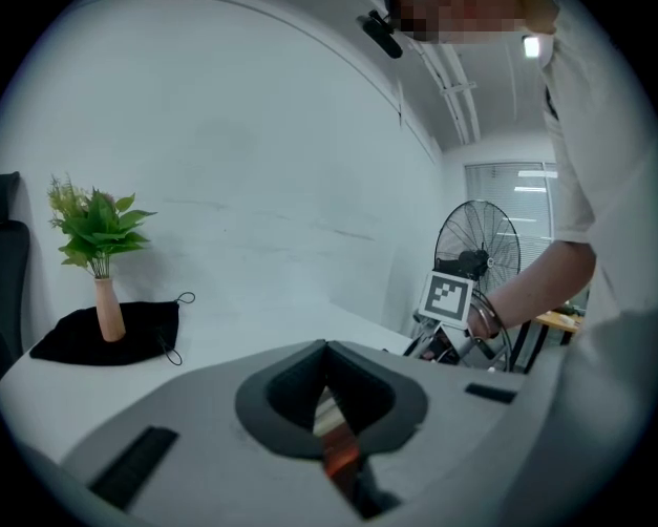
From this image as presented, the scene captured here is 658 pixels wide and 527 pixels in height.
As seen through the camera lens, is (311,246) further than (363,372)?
Yes

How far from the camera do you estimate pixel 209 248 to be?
0.376 metres

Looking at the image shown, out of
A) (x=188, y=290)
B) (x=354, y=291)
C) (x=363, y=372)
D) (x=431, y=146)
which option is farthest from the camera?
(x=431, y=146)

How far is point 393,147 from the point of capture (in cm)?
87.9

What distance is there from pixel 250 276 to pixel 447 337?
1.625 ft

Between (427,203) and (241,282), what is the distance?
165.7 centimetres

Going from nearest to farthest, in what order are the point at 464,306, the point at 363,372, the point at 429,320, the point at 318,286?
the point at 363,372
the point at 464,306
the point at 429,320
the point at 318,286

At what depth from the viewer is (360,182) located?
2.331 feet

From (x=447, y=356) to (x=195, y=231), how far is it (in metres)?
0.587

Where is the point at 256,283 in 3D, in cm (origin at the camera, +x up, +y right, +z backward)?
(-6.5, -22.9, -47.3)

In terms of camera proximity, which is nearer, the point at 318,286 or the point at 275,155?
the point at 275,155

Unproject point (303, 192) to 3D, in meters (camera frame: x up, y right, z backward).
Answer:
(0.254, -0.090, -0.535)

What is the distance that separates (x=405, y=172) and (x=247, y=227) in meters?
1.140

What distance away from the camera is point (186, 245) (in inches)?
13.22

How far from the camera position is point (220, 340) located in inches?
11.60

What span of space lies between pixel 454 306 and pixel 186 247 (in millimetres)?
577

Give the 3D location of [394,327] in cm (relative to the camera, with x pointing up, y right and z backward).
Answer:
(-50.8, 51.8, -116.2)

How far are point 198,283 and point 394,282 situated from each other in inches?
41.65

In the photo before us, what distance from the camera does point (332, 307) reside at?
631 mm

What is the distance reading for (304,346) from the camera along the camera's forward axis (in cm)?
9.5

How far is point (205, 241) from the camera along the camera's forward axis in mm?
367

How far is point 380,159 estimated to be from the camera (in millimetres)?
800

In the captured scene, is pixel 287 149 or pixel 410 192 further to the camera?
pixel 410 192
